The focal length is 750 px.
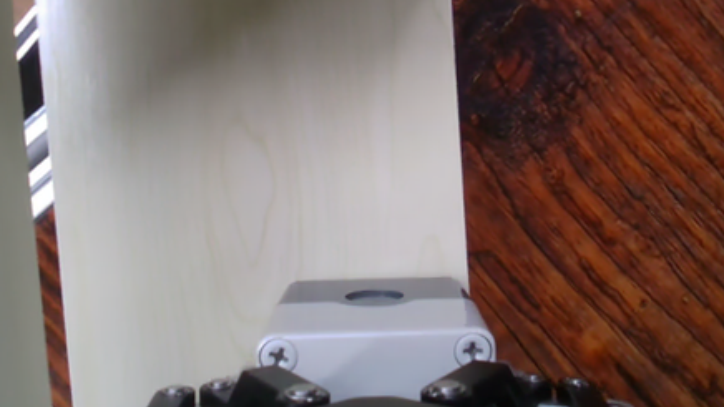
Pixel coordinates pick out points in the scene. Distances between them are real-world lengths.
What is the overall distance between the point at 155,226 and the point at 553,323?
37.2cm

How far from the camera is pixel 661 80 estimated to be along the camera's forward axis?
568 mm

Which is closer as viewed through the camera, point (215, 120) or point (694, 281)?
point (215, 120)

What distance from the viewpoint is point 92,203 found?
0.312 m

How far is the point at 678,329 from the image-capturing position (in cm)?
59.0

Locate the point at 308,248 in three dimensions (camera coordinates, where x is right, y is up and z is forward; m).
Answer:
(-0.022, -0.019, 0.314)

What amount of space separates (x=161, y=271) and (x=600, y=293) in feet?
1.262

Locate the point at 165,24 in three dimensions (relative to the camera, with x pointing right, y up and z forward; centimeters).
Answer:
(-7.9, 7.2, 30.3)

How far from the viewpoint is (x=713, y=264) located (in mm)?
585

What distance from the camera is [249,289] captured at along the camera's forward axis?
31.6 cm

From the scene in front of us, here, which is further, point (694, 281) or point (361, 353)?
point (694, 281)

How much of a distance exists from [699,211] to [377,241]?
1.215 feet

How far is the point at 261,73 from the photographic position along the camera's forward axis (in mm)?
306

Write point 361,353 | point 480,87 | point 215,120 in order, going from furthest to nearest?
1. point 480,87
2. point 215,120
3. point 361,353

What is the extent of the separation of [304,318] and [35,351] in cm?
9.4

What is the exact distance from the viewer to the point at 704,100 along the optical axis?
1.870 ft

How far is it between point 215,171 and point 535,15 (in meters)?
0.342

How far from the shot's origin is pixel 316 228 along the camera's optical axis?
1.027 ft

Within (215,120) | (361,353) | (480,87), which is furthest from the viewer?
(480,87)

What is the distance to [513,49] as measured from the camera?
564mm

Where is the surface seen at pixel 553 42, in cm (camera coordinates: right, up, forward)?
(14.7, 12.3, 56.4)

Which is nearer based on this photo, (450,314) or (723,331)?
(450,314)

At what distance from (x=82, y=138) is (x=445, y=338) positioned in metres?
0.172
